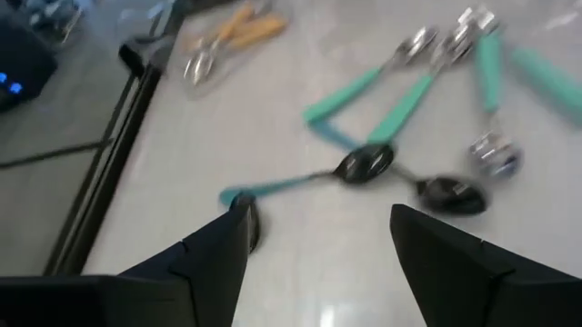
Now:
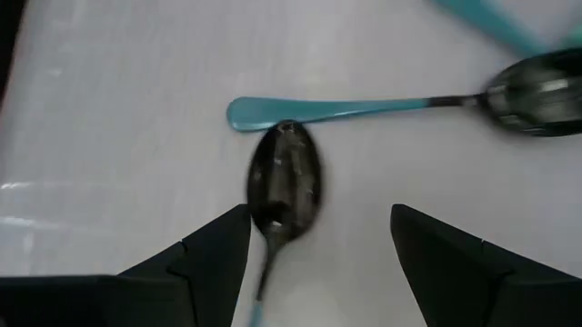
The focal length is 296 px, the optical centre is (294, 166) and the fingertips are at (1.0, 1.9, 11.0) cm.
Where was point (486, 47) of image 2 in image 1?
[338, 148]
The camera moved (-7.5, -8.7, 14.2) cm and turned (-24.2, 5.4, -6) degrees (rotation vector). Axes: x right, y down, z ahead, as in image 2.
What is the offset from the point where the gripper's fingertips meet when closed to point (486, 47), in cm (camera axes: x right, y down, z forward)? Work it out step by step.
In image 1: (338, 148)
Lens distortion: small
With the camera's turn undone = (338, 148) rotated by (24.2, -5.4, 6) degrees = (322, 16)
Shift in x = 322 - 486 = -164 px
Pixels from centre = 322 - 294 = 28 px
Depth = (focal length * move right - pixels from centre * move ahead) / shift = (296 * (-7.5) - 28 * 14.2) / (-164) = (-2220 - 397.6) / (-164) = -2617.6 / (-164) = 16.0 cm
Right of the camera: about 10.6 cm
Down from the camera: about -6.5 cm
From the fingertips = (right, down, depth) - fingertips = (10.6, -6.5, 16.0) - (1.0, 1.9, 11.0) = (9.6, -8.4, 5.0) cm
Between the fingers? no
